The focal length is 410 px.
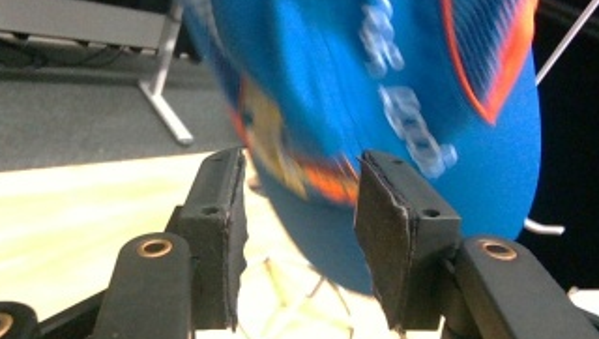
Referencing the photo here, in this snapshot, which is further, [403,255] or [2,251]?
[2,251]

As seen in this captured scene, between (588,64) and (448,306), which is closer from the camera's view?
(448,306)

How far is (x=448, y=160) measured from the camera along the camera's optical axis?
159 millimetres

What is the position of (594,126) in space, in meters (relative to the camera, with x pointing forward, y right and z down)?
(1.100, 0.748, -0.110)

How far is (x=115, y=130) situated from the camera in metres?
1.513

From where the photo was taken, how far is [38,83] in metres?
1.534

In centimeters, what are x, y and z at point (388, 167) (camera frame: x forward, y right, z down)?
(10.0, 2.1, 0.0)

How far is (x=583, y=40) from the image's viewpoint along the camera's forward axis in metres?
1.116

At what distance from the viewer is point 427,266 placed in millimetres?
80

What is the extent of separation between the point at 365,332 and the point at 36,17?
4.923 ft

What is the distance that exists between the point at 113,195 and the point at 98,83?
1534 millimetres

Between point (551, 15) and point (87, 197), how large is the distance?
1243mm

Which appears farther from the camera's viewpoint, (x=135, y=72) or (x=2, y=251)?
(x=135, y=72)

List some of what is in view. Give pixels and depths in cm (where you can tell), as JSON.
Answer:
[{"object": "cap", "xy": [427, 58]}, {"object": "rack", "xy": [307, 306], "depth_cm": 42.2}]

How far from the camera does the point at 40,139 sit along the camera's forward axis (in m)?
1.294

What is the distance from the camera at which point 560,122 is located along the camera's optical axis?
1155 millimetres

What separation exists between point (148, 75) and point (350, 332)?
1859 millimetres

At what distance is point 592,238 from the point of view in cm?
110.6
